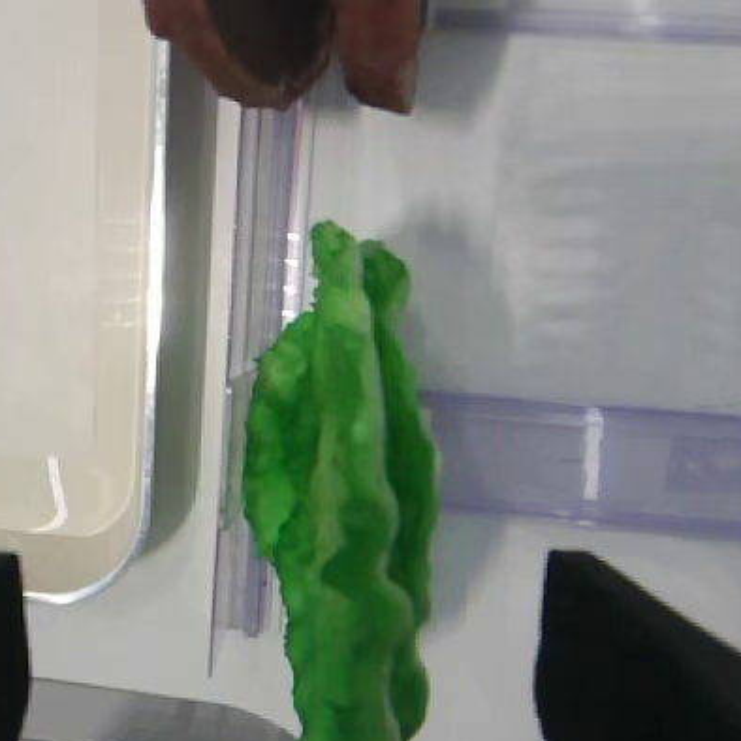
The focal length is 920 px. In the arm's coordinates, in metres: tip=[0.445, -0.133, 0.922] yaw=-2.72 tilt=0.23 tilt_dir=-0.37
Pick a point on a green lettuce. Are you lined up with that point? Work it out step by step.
Green lettuce: at (346, 510)
Going straight down, the gripper lands at: (298, 563)
Error right in the image ≈ 0.008 m
Error up in the image ≈ 0.010 m
Image right, in the arm's axes = (cos(yaw), sin(yaw)) = (cos(-2.72), sin(-2.72)) = (-0.912, -0.409)
Image up, in the arm's axes = (-sin(yaw), cos(yaw)) = (0.409, -0.912)
Move = error right · image right + error up · image up = 0.008 · (-0.912, -0.409) + 0.010 · (0.409, -0.912) = (-0.003, -0.012) m
Target = tip + move = (0.445, -0.133) + (-0.003, -0.012) = (0.442, -0.145) m
Length of the move = √((-0.003)² + (-0.012)²) = 0.012 m
Lined up (within 0.02 m)? 0.012 < 0.02, so yes
